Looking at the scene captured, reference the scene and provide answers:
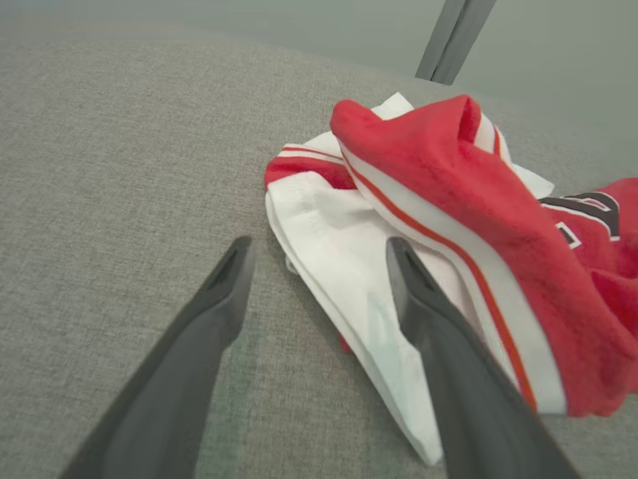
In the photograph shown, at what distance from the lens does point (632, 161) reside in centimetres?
29.2

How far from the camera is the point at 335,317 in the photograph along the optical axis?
4.98 inches

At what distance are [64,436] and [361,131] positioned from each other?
0.16m

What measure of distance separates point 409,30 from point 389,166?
534 millimetres

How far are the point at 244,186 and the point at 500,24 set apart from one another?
0.58 m

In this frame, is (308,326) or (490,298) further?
(308,326)

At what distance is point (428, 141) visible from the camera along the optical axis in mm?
121

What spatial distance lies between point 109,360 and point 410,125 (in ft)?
0.49

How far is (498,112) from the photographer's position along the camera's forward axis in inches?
11.74

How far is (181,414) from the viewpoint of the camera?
0.06 metres

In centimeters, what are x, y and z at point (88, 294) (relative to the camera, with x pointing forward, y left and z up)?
(13.0, 9.6, -2.3)

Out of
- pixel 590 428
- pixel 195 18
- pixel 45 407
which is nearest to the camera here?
pixel 45 407

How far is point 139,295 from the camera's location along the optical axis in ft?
0.44

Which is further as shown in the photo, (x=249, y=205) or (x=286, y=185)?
(x=249, y=205)

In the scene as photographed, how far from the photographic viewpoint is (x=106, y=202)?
155mm

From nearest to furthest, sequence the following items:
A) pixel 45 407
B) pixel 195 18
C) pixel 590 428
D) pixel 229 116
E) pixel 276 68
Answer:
pixel 45 407, pixel 590 428, pixel 229 116, pixel 276 68, pixel 195 18

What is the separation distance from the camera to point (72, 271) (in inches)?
5.28

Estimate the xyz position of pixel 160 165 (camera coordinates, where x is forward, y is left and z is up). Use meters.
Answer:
(0.175, 0.087, 0.041)

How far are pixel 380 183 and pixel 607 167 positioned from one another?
0.26 metres

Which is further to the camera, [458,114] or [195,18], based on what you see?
[195,18]

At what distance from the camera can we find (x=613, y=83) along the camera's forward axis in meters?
0.57

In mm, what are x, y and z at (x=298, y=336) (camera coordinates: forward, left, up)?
(136, 9, -41)

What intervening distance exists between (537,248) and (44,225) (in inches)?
7.99
